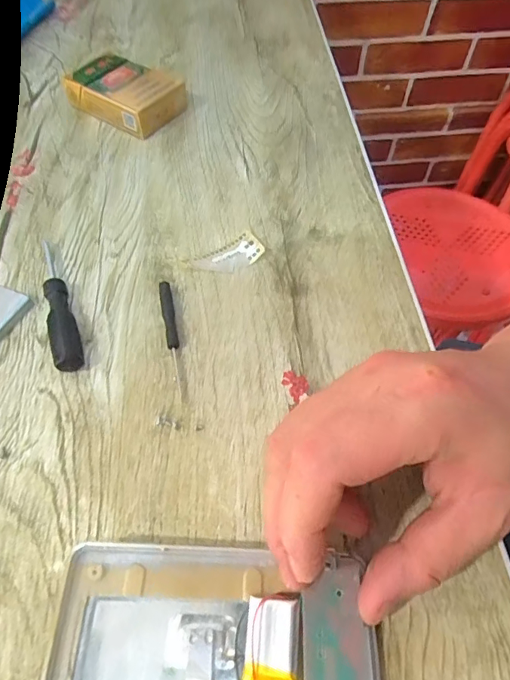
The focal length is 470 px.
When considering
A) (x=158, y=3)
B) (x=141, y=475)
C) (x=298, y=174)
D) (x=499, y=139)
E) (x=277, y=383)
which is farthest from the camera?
(x=499, y=139)

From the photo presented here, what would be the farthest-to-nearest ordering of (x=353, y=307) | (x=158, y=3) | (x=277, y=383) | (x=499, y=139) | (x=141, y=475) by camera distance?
(x=499, y=139) > (x=158, y=3) > (x=353, y=307) > (x=277, y=383) > (x=141, y=475)

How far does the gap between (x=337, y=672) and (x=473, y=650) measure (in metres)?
0.058

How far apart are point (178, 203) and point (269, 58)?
206mm

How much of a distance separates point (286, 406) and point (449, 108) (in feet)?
3.383

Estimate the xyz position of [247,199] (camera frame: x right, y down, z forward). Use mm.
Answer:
(-5, -101, 335)

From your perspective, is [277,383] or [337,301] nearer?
[277,383]

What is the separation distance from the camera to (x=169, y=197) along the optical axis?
0.339 meters

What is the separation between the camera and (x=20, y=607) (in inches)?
7.78

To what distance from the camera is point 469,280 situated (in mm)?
699

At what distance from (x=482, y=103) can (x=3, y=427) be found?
45.18 inches

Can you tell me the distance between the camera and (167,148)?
37.1 cm

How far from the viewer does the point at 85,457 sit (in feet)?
0.764

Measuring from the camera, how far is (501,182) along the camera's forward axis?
1.074 metres

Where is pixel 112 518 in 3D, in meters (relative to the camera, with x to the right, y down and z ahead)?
(-0.066, 0.083, 0.217)

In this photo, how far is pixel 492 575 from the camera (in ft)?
0.664

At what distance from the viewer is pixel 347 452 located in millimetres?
152

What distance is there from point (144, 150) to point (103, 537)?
28.7 centimetres

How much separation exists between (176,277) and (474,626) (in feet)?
0.770

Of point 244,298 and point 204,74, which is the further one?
point 204,74

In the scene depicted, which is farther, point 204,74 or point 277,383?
point 204,74

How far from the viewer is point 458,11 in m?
0.852

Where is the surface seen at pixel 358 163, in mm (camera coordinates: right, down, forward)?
(79, -133, 354)
